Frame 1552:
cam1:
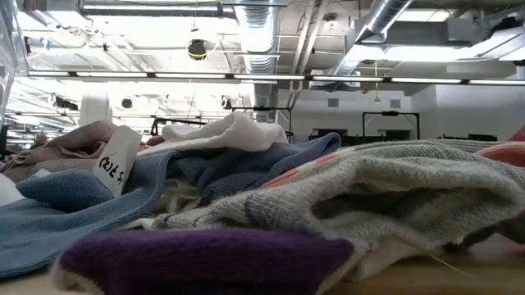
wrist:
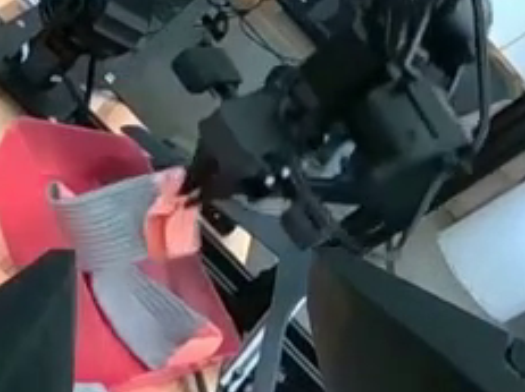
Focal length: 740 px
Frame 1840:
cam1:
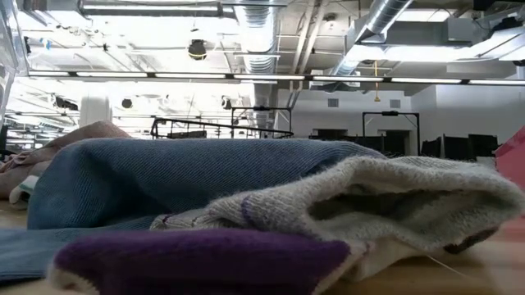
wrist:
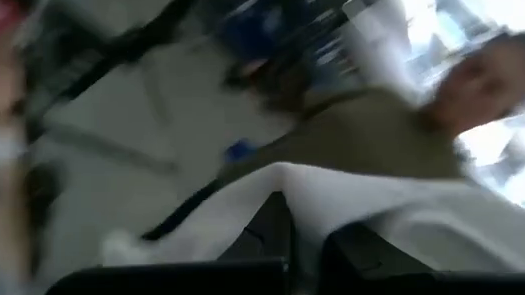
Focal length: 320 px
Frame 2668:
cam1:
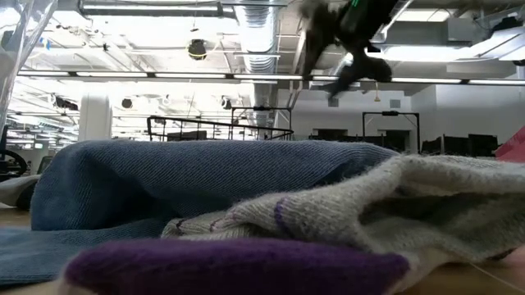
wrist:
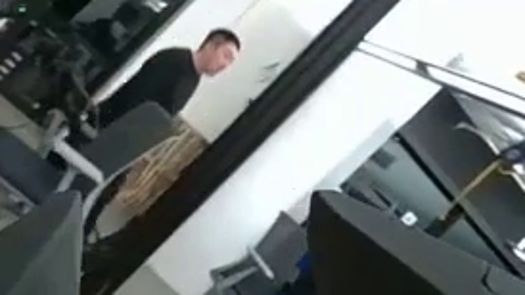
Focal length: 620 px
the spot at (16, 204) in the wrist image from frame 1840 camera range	444 millimeters
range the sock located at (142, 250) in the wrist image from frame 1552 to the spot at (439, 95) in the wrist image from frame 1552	277 millimeters
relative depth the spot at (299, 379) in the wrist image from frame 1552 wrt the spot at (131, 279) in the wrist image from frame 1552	231 millimeters
